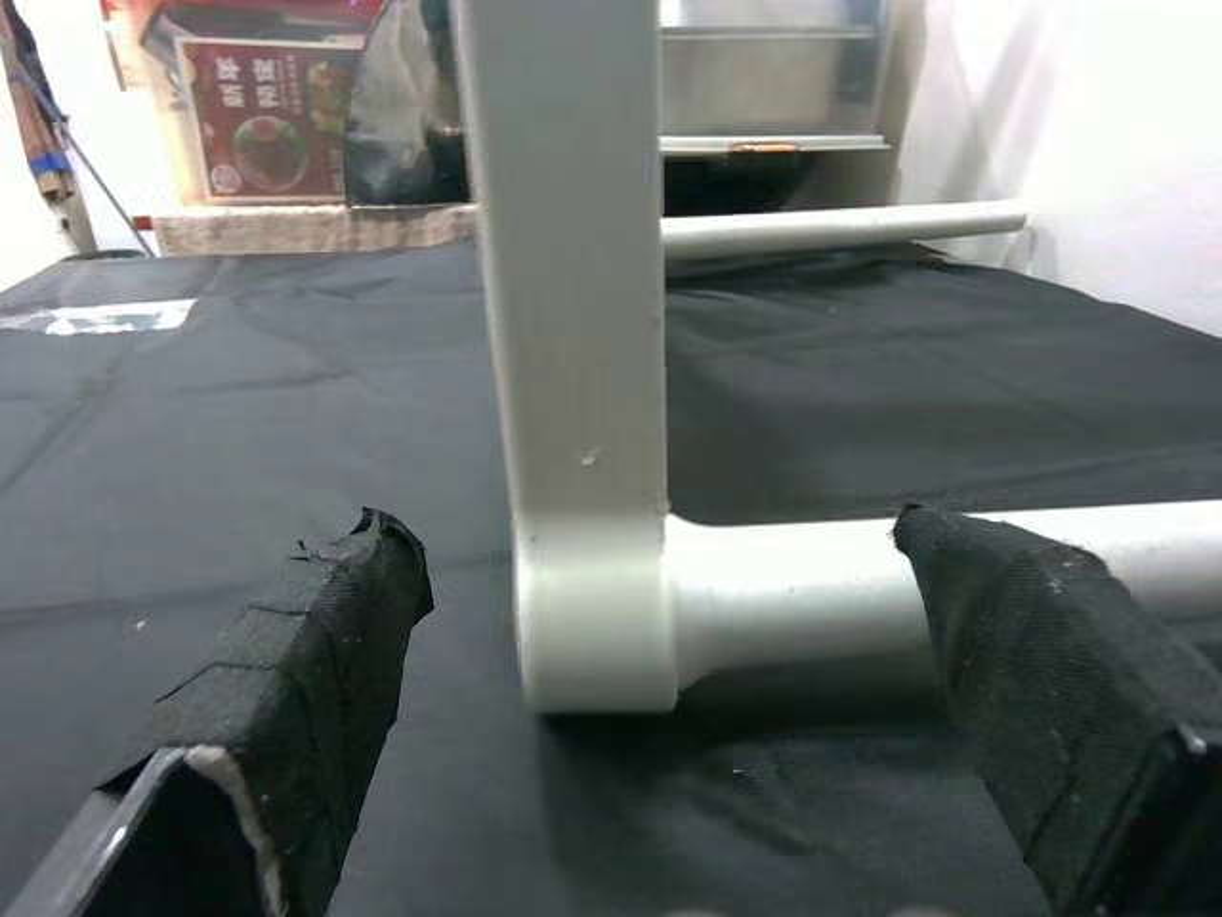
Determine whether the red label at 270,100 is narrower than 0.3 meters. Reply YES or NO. YES
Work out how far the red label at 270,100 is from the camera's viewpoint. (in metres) 0.987 meters
